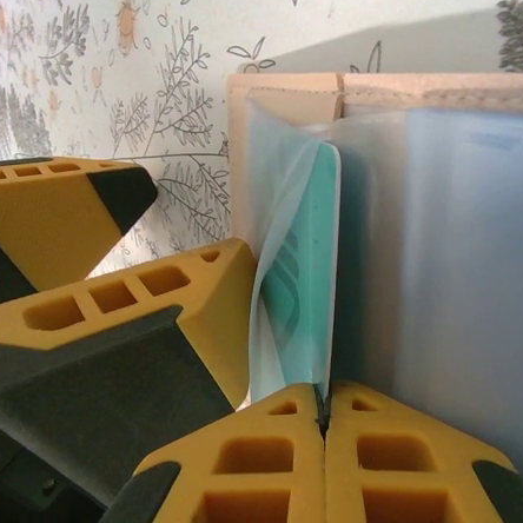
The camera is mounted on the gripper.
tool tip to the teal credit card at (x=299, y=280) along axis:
0.8in
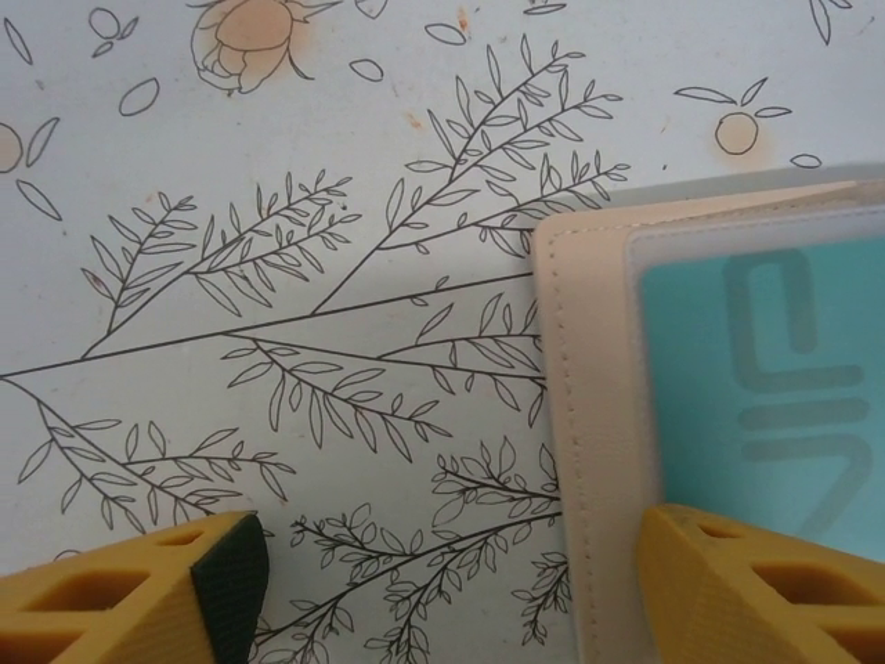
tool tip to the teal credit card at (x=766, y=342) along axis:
0.7in
